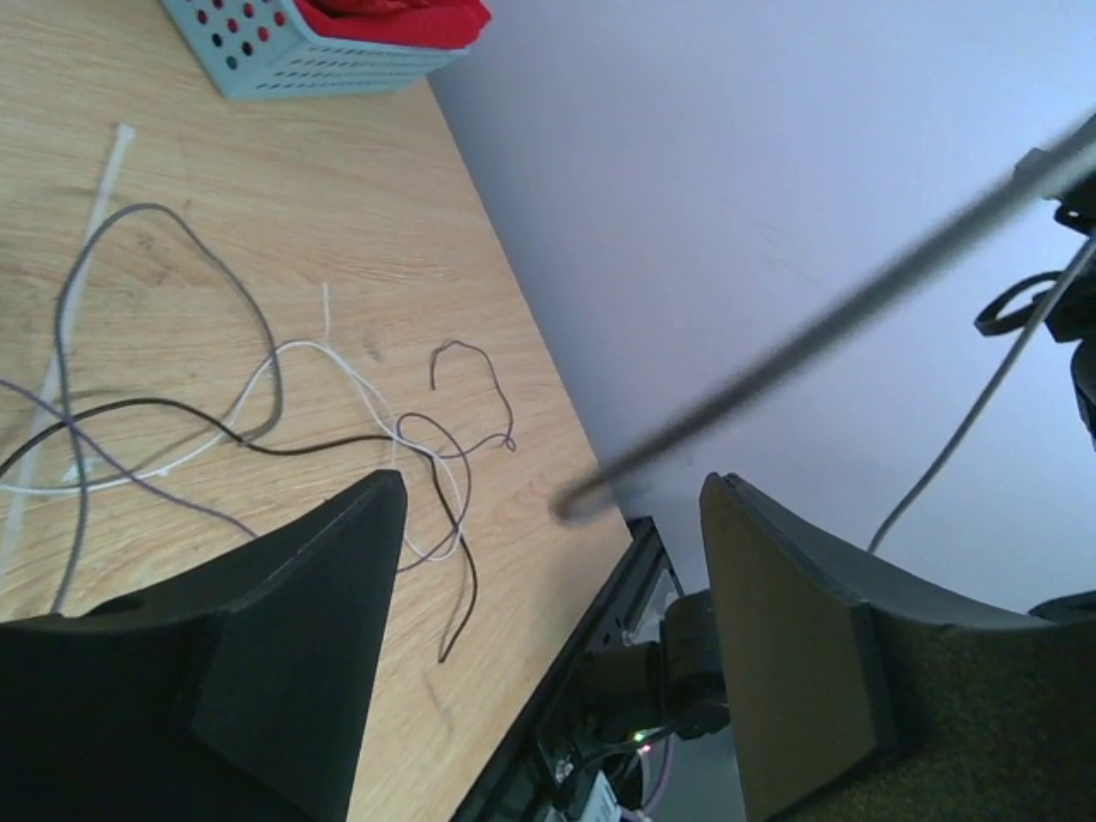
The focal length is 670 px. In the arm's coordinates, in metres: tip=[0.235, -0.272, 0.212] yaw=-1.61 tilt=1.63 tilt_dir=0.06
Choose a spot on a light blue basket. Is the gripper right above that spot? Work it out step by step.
Light blue basket: pixel (257, 47)
Where the gripper would land: (23, 702)
Gap right in the picture ≈ -0.092 m (measured parallel to the ground, though from here the point appears right of the landing spot)
Gap up in the picture ≈ 0.355 m
Picture right, in the arm's axes = (cos(yaw), sin(yaw)) = (cos(-1.61), sin(-1.61)) = (-0.039, -0.999)
Picture up, in the arm's axes = (-sin(yaw), cos(yaw)) = (0.999, -0.039)
Move = gap right × picture right + gap up × picture up = -0.092 × (-0.039, -0.999) + 0.355 × (0.999, -0.039) = (0.358, 0.078) m
Target = tip + move = (0.235, -0.272) + (0.358, 0.078) = (0.593, -0.194) m
Distance to move = √(0.358² + 0.078²) = 0.366 m
Lined up (within 0.02 m)? 0.366 ≥ 0.02, so no
